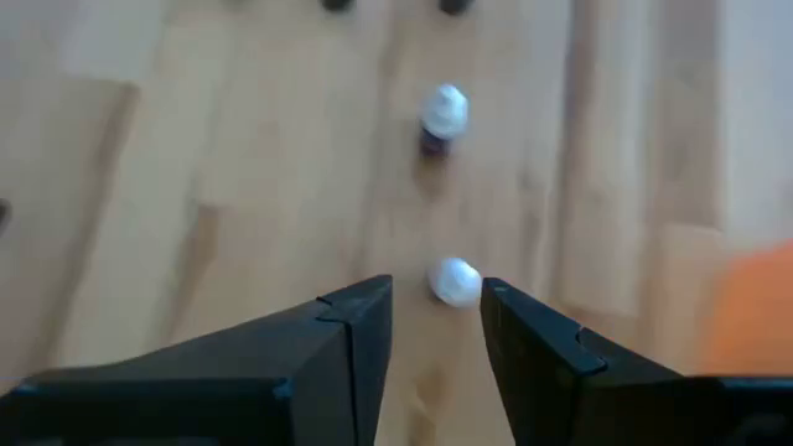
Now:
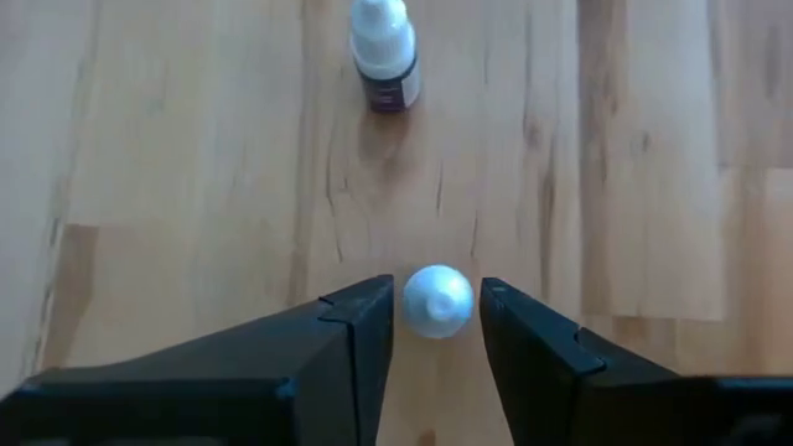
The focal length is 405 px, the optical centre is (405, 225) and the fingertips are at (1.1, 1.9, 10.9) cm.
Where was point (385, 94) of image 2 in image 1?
[435, 145]
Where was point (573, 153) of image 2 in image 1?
[547, 197]
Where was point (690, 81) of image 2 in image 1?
[625, 162]
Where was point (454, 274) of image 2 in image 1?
[466, 265]
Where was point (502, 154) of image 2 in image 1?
[504, 192]
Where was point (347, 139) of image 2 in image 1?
[404, 169]
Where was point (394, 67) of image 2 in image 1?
[450, 133]
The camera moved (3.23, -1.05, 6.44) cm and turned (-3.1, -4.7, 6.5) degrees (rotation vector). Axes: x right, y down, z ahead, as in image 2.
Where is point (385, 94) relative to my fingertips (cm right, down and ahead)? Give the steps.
Same point in image 1: (435, 145)
Lens distortion: small
Corrected for the turn = (435, 145) rotated by (3.1, 4.7, -6.5) degrees = (458, 116)
Disparity in x = 458 − 385 = 73 px
Pixels from centre = 458 − 405 = 53 px
Depth = (focal length × move right − pixels from centre × move ahead) ÷ disparity = (405 × 3.23 − 53 × 6.44) ÷ 73 = (1308.15 − 341.32) ÷ 73 = 966.83 ÷ 73 = 13.2 cm
Right of the camera = (x − centre x) × depth ÷ focal length = (385 − 405) × 13.2 ÷ 405 = -0.7 cm
Down from the camera = (y − centre y) × depth ÷ focal length = (94 − 225) × 13.2 ÷ 405 = -4.3 cm
From the fingertips = (right, down, depth) − fingertips = (-0.7, -4.3, 13.2) − (1.1, 1.9, 10.9) = (-1.8, -6.2, 2.3) cm
Between the fingers? no
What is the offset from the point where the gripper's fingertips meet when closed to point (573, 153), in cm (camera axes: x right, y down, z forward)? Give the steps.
Same point in image 1: (547, 197)
Lens distortion: small, but there's too little parallax to triangulate reliably
Estimated depth ≈ 13.5 cm
Right of the camera = (x − centre x) × depth ÷ focal length = (573 − 405) × 13.5 ÷ 405 = 5.6 cm
Down from the camera = (y − centre y) × depth ÷ focal length = (153 − 225) × 13.5 ÷ 405 = -2.4 cm
From the fingertips = (right, down, depth) − fingertips = (5.6, -2.4, 13.5) − (1.1, 1.9, 10.9) = (4.5, -4.3, 2.6) cm
Between the fingers? no
